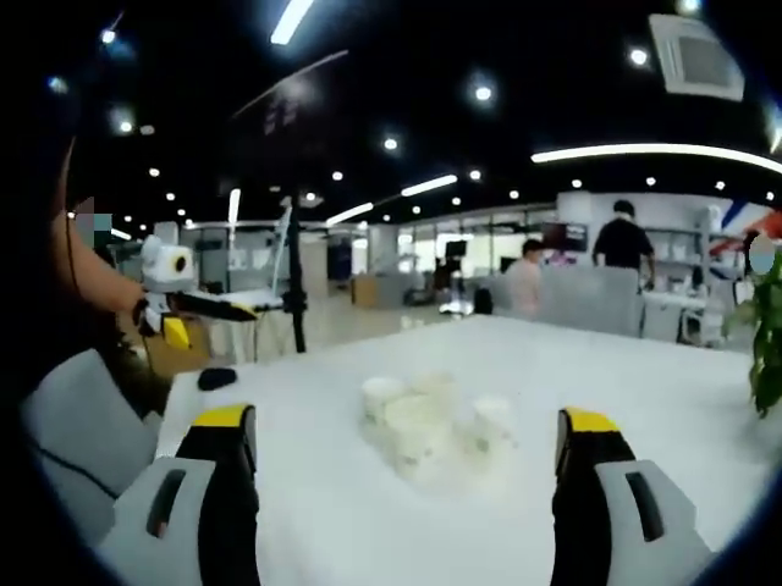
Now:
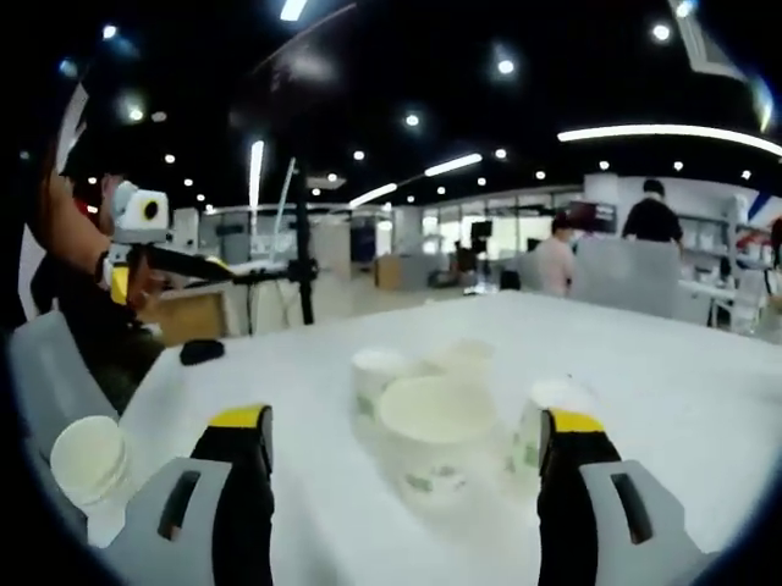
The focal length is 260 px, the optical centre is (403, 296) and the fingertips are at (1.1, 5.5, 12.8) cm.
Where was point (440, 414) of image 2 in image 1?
[425, 419]
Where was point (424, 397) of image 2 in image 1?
[414, 409]
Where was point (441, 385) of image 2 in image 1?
[426, 401]
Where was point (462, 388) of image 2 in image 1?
[442, 405]
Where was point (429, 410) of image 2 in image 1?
[418, 417]
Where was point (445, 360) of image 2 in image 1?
[427, 383]
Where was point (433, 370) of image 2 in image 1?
[418, 391]
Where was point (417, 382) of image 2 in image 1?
[406, 400]
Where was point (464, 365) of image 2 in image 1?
[443, 387]
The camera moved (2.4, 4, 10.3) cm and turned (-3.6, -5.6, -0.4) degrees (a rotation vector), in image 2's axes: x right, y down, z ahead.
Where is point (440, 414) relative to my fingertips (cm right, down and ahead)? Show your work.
In image 1: (425, 419)
Lens distortion: too large to triangulate
Estimated depth: about 14.2 cm
Right of the camera: about 2.2 cm
Down from the camera: about 7.0 cm
Offset = (right, down, depth) - fingertips = (2.2, 7.0, 14.2) - (1.1, 5.5, 12.8) = (1.1, 1.5, 1.4) cm
Is that point where the fingertips would close? maybe
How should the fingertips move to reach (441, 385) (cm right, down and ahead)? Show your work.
In image 1: (426, 401)
Lens distortion: small
With the camera's turn undone = (426, 401) rotated by (3.6, 5.6, 0.4) degrees = (450, 384)
Disparity in x = 450 - 441 = 9 px, too small to triangulate
Estimated depth: about 16.9 cm
Right of the camera: about 2.6 cm
Down from the camera: about 6.0 cm
Offset = (right, down, depth) - fingertips = (2.6, 6.0, 16.9) - (1.1, 5.5, 12.8) = (1.5, 0.5, 4.1) cm
Is that point where the fingertips would close? no
